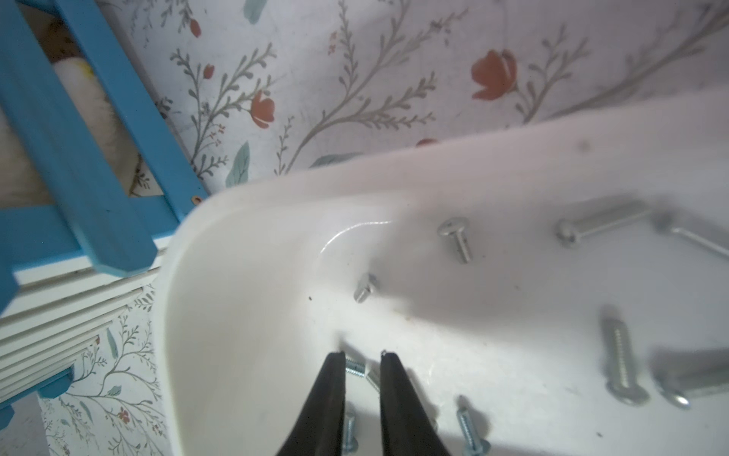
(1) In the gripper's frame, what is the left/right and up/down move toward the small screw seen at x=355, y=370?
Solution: Left by 0.4 centimetres / down by 2.7 centimetres
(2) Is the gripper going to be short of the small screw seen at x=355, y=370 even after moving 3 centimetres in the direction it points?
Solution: No
